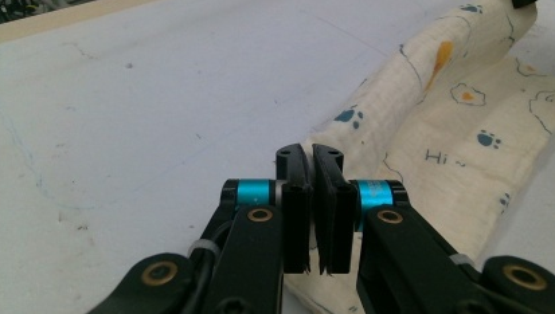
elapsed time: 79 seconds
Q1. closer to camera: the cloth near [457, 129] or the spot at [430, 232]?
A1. The spot at [430, 232].

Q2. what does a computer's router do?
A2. passes data between networks

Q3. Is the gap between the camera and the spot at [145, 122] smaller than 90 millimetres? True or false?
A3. False.

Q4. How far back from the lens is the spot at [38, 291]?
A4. 133 millimetres.

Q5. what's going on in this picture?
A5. a black gripper with blue accents is over a pale surface, next to a cream cloth printed with paw prints and little doodles.

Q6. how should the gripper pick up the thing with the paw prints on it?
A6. pinch a raised fold or edge between the fingers and lift it slowly so it doesn't slip or snag.

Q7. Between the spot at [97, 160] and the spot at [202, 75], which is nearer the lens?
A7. The spot at [97, 160].

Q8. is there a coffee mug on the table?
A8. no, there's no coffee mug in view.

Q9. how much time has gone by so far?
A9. 79 seconds

